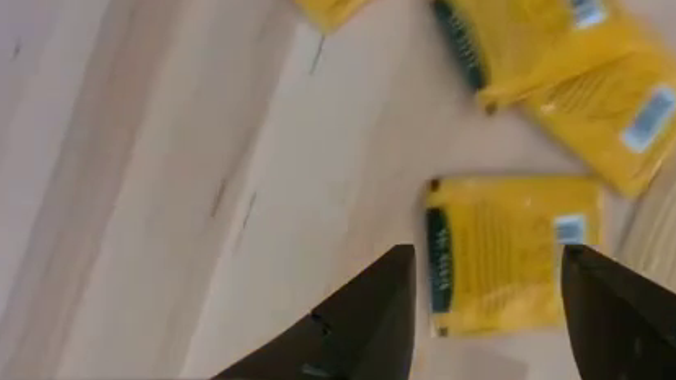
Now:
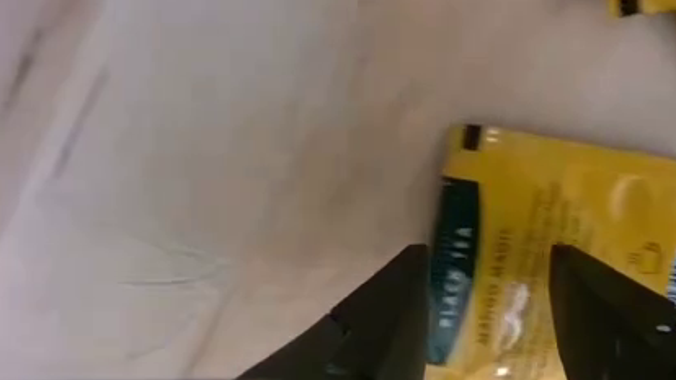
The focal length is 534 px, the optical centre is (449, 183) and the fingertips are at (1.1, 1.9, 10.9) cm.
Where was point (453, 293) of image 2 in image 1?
[445, 268]
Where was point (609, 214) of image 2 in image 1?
[515, 210]
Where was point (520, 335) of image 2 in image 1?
[487, 284]
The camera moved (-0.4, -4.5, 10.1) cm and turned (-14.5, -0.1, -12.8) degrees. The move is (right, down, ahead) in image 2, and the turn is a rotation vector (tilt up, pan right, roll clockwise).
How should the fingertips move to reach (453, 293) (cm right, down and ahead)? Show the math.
Same point in image 1: (445, 268)
Lens distortion: small
Without the rotation = (445, 268) rotated by (14.5, 0.1, 12.8) degrees = (442, 130)
Parallax in y = 130 - 293 = -163 px
Pixels from centre = 130 - 183 = -53 px
Depth = (focal length * move down - pixels from centre * move ahead) / parallax = (534 * (-4.5) - (-53) * 10.1) / (-163) = (-2403 - (-535.3)) / (-163) = -1867.7 / (-163) = 11.5 cm
Right of the camera = (x - centre x) * depth / focal length = (453 - 449) * 11.5 / 534 = 0.1 cm
Down from the camera = (y - centre y) * depth / focal length = (293 - 183) * 11.5 / 534 = 2.4 cm
Offset = (right, down, depth) - fingertips = (0.1, 2.4, 11.5) - (1.1, 1.9, 10.9) = (-1.0, 0.5, 0.6) cm
Would closing now pinch that exact spot? yes
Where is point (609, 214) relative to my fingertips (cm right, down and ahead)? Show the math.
Same point in image 1: (515, 210)
Lens distortion: small
Without the rotation = (515, 210) rotated by (14.5, 0.1, 12.8) degrees = (525, 89)
Parallax in y = 89 - 214 = -125 px
Pixels from centre = 89 - 183 = -94 px
Depth = (focal length * move down - pixels from centre * move ahead) / parallax = (534 * (-4.5) - (-94) * 10.1) / (-125) = (-2403 - (-949.4)) / (-125) = -1453.6 / (-125) = 11.6 cm
Right of the camera = (x - centre x) * depth / focal length = (609 - 449) * 11.6 / 534 = 3.5 cm
Down from the camera = (y - centre y) * depth / focal length = (214 - 183) * 11.6 / 534 = 0.7 cm
Offset = (right, down, depth) - fingertips = (3.5, 0.7, 11.6) - (1.1, 1.9, 10.9) = (2.4, -1.2, 0.7) cm
Would closing now pinch that exact spot? maybe
